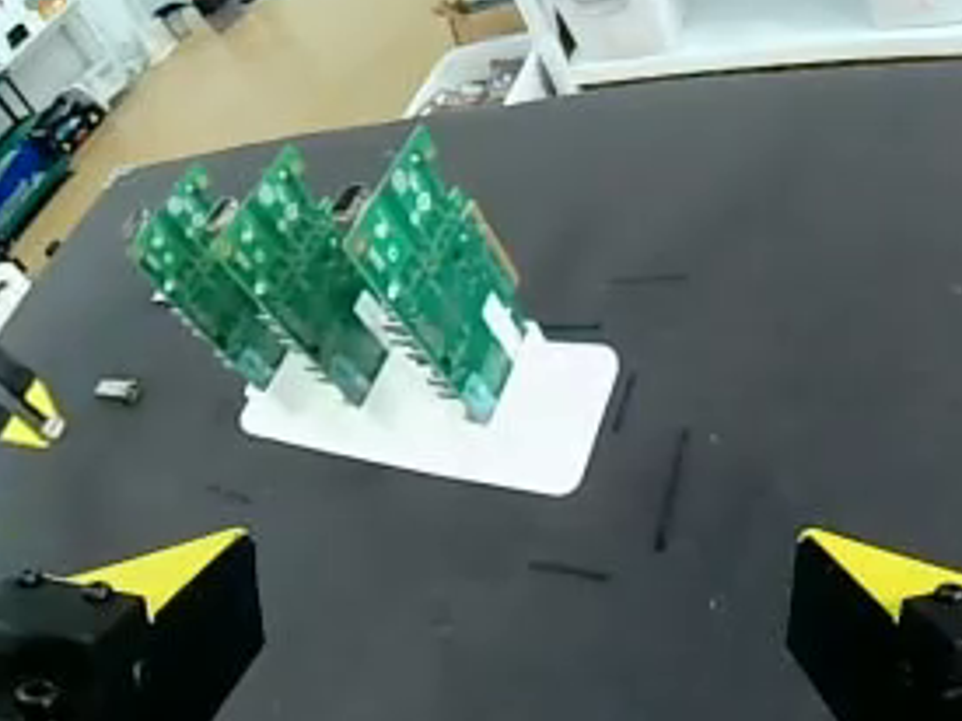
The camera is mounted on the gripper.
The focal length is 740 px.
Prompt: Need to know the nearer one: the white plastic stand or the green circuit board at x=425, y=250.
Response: the green circuit board

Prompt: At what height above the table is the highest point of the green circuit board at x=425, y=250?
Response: 134 millimeters

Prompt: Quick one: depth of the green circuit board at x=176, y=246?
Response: 338 millimeters

